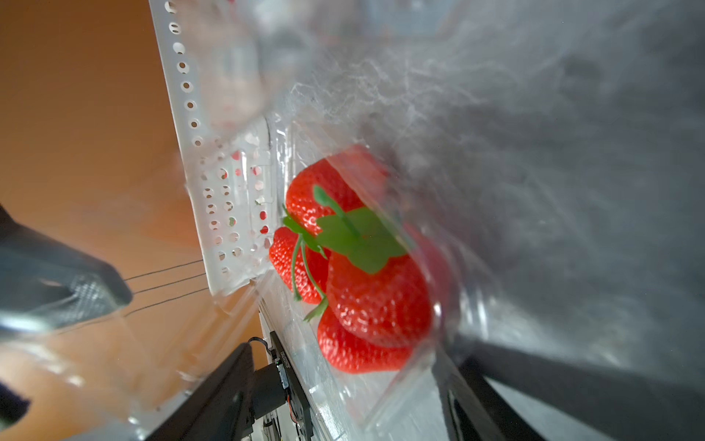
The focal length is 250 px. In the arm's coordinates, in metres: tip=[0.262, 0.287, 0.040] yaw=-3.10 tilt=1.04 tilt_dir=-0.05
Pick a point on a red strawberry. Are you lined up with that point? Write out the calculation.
Red strawberry: at (353, 355)
Going straight down, the gripper lands at: (351, 354)
Error right in the picture ≈ 0.000 m
Error up in the picture ≈ -0.001 m
Picture right, in the arm's axes = (cos(yaw), sin(yaw)) = (cos(-3.10), sin(-3.10)) = (-0.999, -0.042)
Picture up, in the arm's axes = (-sin(yaw), cos(yaw)) = (0.042, -0.999)
Move = error right × picture right + error up × picture up = 0.000 × (-0.999, -0.042) + (-0.001) × (0.042, -0.999) = (0.000, 0.001) m
Target = tip + move = (0.262, 0.287) + (0.000, 0.001) = (0.262, 0.288) m
Length of the move = √(0.000² + 0.001²) = 0.001 m
Lined up (within 0.02 m)? 0.001 < 0.02, so yes
